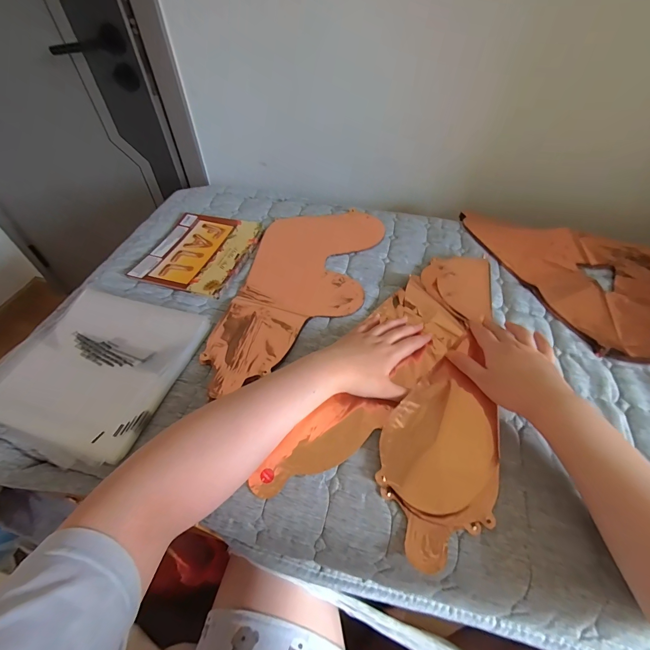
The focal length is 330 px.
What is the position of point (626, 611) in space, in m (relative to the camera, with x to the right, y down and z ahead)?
(0.269, 0.255, 0.291)

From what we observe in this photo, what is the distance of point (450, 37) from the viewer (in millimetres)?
666

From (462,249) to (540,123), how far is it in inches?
15.66

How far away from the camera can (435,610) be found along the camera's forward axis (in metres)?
0.439

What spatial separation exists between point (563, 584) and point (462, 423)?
6.24 inches

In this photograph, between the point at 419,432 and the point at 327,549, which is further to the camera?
the point at 419,432

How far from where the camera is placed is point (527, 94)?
0.704m

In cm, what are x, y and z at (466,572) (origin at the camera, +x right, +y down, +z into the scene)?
(13.6, 23.7, 31.2)

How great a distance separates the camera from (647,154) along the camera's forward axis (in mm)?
642

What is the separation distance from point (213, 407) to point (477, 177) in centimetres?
83.1

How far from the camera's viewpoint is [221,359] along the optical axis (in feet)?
1.435

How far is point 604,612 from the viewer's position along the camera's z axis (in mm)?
298

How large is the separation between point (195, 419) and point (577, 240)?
0.714 metres

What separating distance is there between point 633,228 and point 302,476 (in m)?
0.839

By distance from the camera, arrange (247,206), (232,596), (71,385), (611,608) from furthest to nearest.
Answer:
(247,206) > (232,596) > (71,385) > (611,608)

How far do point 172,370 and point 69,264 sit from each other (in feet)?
4.400

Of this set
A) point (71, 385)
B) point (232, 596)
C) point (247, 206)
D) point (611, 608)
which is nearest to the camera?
point (611, 608)

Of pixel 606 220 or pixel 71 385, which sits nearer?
pixel 71 385

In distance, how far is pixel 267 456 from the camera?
0.361m

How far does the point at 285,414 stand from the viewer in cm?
35.6

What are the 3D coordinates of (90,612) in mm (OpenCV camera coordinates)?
(-164, 201, 228)

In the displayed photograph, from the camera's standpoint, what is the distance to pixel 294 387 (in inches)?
14.43

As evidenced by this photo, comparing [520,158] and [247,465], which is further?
[520,158]
